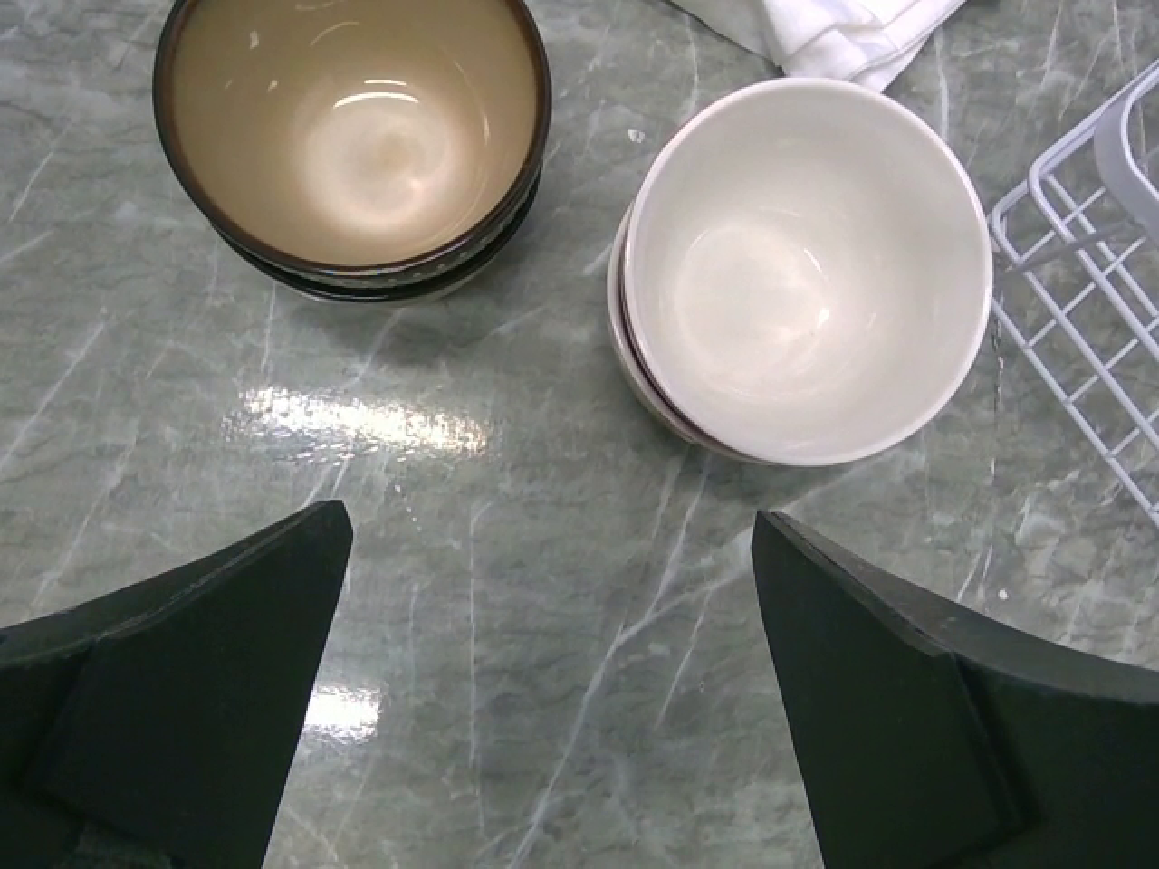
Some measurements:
Should a rope on the small white bowl at [810, 267] be pulled rightwards to centre it in the frame? No.
If the left and right halves of the photo were swapped, would the tan dark-rimmed bowl at [355, 140] end up in the left half? No.
